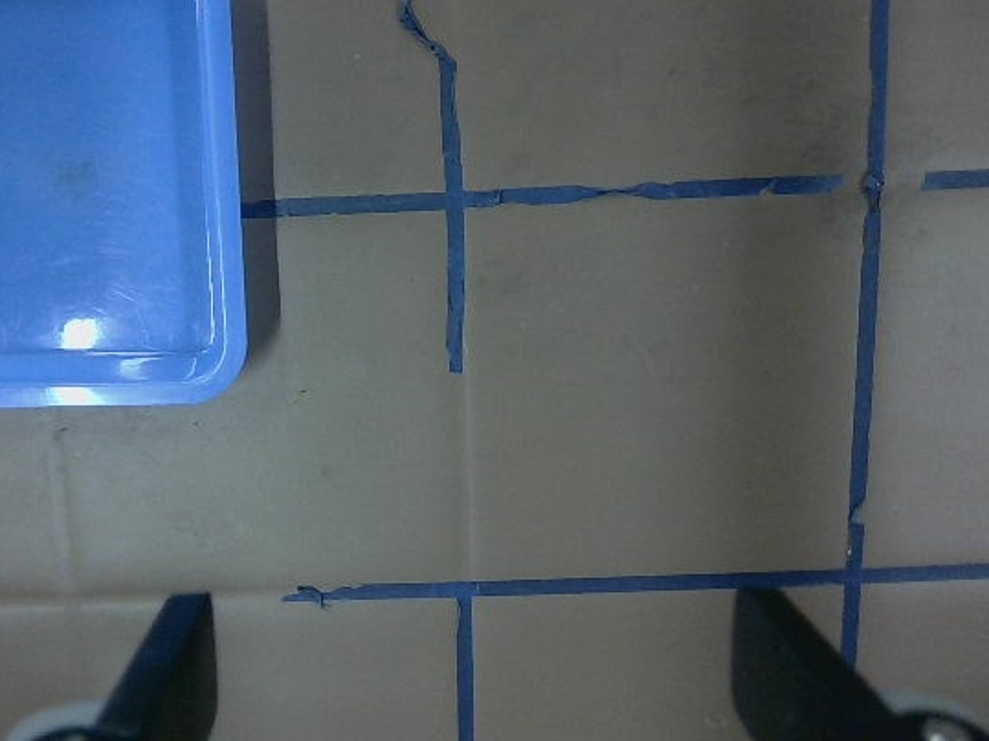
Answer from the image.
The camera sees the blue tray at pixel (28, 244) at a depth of 50 cm.
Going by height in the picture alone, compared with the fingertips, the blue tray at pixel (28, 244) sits higher.
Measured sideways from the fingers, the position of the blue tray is 23 cm left.
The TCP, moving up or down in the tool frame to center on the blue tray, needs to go 5 cm up.
